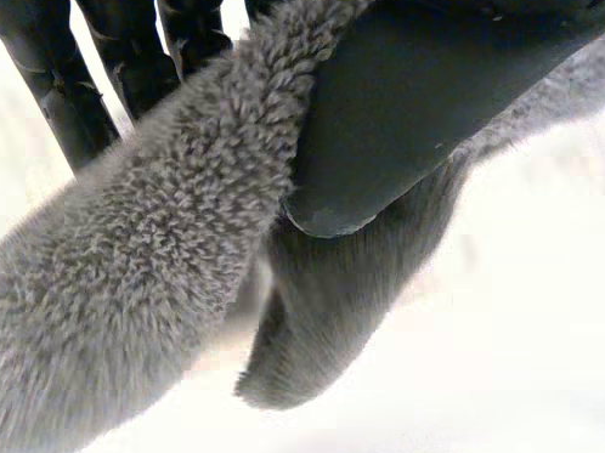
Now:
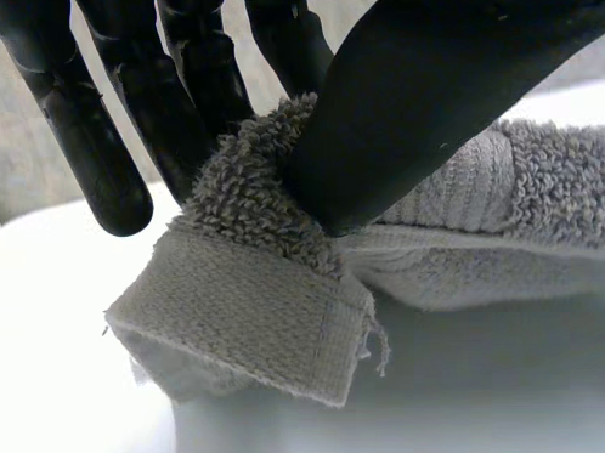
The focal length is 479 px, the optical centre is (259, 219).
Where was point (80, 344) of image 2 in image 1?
out of view
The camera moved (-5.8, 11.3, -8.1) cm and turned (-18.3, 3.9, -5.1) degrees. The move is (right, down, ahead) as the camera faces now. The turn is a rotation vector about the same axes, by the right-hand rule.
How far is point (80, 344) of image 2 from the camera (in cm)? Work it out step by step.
Same point in image 1: out of view, so can't triangulate
Depth by eye ~ 40.0 cm
